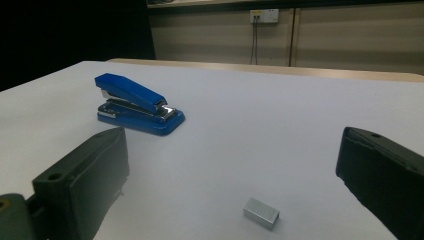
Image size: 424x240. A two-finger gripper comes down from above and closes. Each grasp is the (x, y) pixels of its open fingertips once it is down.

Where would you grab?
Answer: [[236, 200], [290, 226]]

